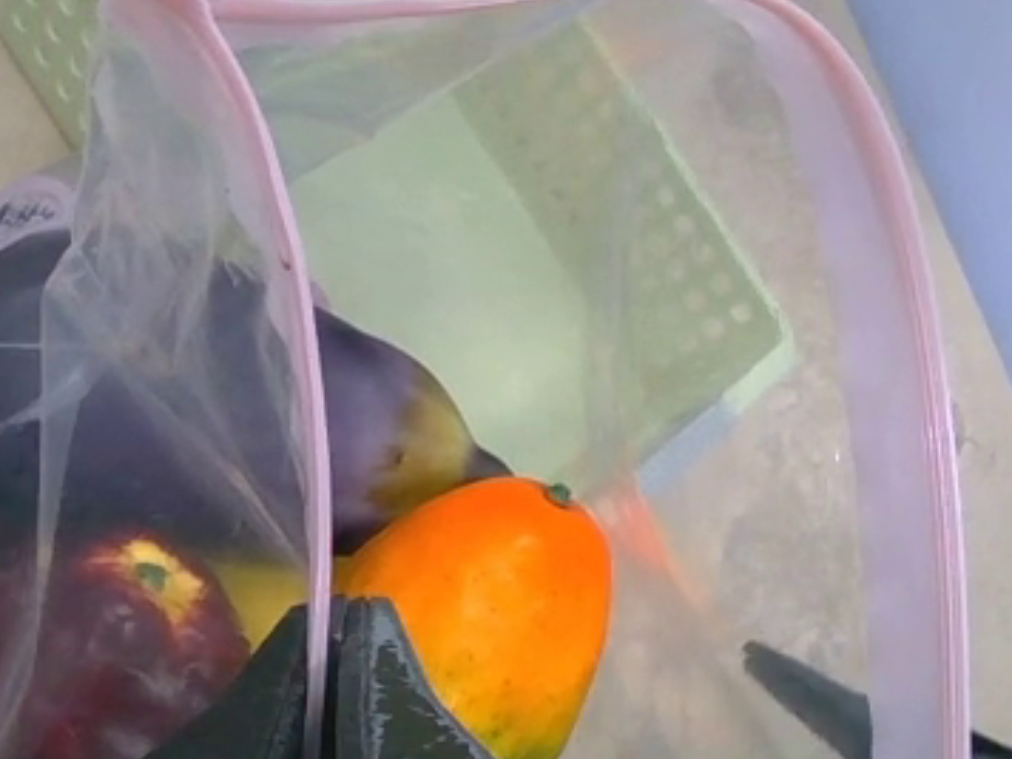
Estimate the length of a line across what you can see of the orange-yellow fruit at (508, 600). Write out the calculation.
True size ≈ 4.9 cm
Opposite edges: (424, 507), (588, 688)
Apparent size = √((588 - 424)² + (688 - 507)²) = 244 px
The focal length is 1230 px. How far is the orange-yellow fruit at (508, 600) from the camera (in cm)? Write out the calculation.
Distance from the camera = focal length · true size / apparent size = 1230 · 4.9 / 244 = 24.7 cm
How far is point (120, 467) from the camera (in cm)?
22.7
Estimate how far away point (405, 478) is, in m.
0.256
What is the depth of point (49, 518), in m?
0.227
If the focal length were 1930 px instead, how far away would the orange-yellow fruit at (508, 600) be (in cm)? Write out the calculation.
Distance from the camera = focal length · true size / apparent size = 1930 · 4.9 / 244 = 38.8 cm
